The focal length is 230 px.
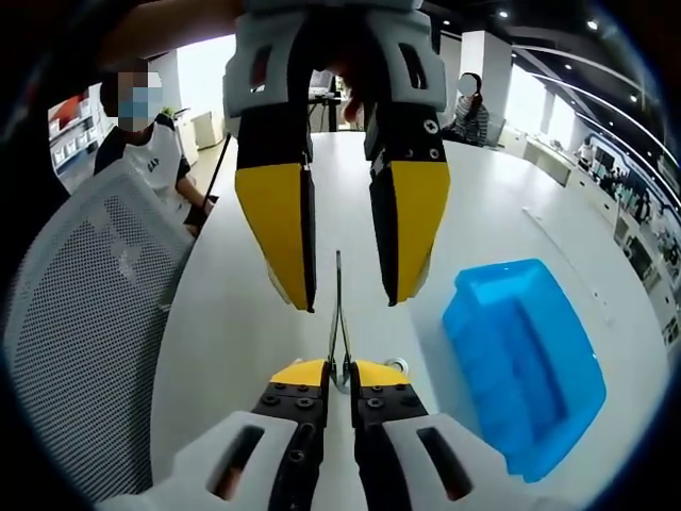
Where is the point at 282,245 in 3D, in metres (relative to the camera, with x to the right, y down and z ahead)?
(-0.017, -0.004, 0.064)

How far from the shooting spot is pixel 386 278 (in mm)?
75

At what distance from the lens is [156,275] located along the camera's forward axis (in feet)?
0.61

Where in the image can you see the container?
(527,363)

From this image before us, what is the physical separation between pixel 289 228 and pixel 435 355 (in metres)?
0.15

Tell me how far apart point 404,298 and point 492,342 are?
8.9cm

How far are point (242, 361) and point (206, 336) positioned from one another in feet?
0.14

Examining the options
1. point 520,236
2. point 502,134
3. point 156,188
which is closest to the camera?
point 520,236

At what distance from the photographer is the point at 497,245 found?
0.26m

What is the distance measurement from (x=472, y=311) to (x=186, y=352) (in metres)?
0.23

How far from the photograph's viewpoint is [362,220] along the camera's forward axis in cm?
27.8

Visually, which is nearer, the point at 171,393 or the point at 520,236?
the point at 171,393

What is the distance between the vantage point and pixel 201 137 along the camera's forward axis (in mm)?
2919

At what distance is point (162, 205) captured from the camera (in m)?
0.21

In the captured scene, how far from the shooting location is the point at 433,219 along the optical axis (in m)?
0.07

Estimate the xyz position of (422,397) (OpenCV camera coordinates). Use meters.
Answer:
(0.058, 0.099, 0.133)

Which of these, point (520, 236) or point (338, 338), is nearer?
point (338, 338)

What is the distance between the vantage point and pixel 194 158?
257.6 cm
